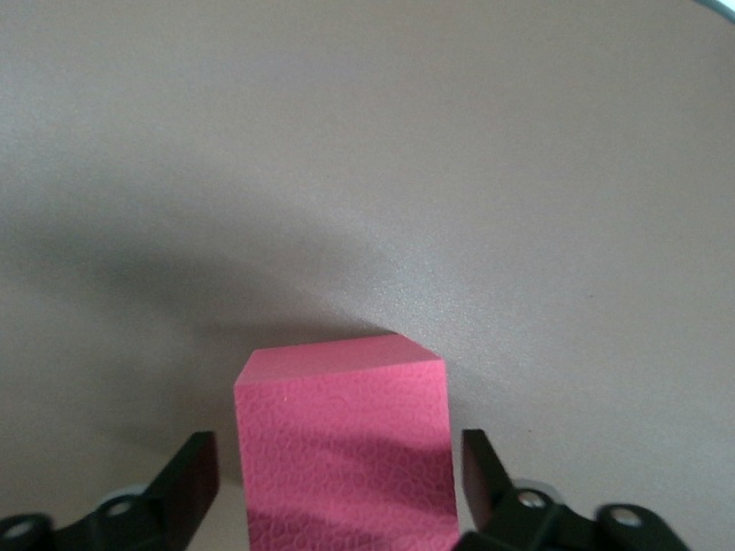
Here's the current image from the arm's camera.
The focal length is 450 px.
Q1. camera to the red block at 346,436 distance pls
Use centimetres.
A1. approx. 12.1 cm

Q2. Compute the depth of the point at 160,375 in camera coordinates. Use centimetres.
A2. approx. 17.0 cm

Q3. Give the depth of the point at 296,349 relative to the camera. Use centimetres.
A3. approx. 16.7 cm

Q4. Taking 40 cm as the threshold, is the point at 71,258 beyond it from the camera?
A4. no

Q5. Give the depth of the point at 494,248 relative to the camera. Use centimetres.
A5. approx. 18.8 cm

